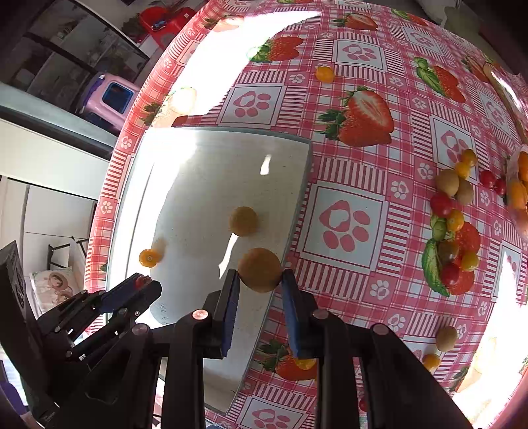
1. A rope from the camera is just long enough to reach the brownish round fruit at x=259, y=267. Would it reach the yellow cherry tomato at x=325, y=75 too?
no
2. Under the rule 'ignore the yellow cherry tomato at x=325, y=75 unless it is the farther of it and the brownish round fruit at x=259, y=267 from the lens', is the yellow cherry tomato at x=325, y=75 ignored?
no
